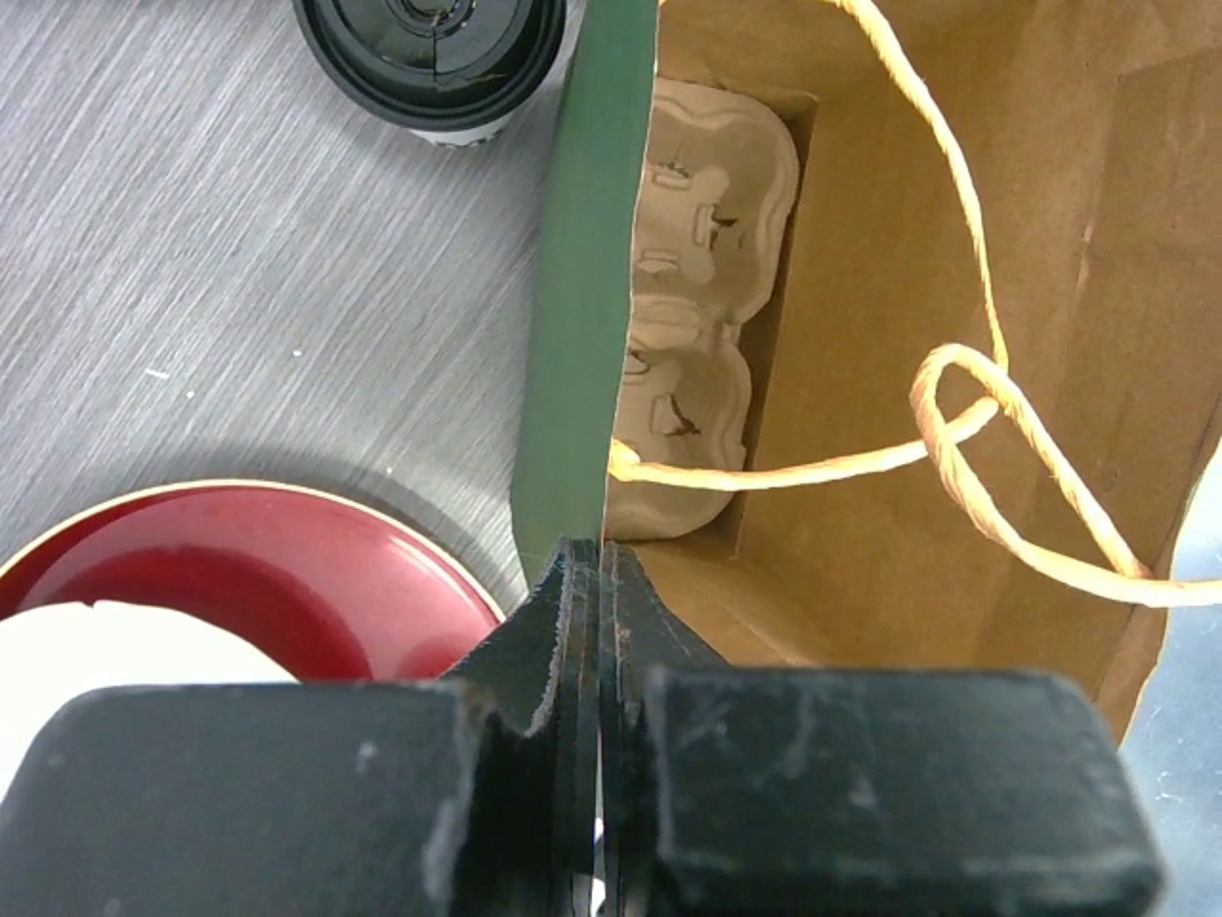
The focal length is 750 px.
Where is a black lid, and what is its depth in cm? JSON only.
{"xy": [430, 65], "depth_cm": 24.2}
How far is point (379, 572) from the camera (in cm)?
38.6
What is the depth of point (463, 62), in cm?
24.3
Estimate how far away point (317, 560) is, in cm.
38.2
